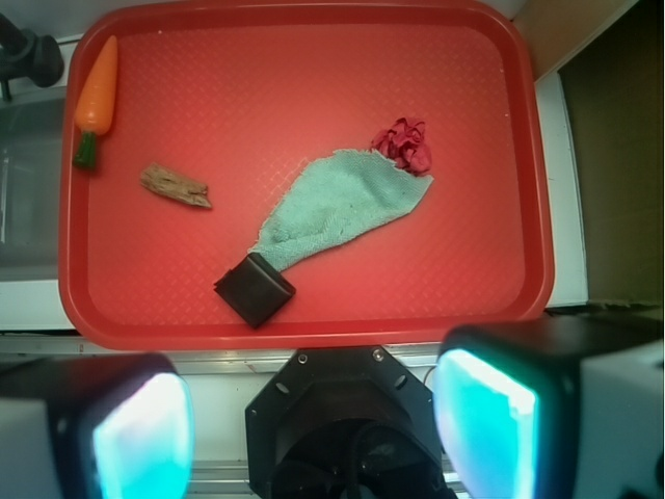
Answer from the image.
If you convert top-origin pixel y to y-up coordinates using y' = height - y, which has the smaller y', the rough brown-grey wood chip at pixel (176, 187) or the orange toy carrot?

the rough brown-grey wood chip

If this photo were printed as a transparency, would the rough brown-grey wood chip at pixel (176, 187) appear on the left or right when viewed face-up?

left

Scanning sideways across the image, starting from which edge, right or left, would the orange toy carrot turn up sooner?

left

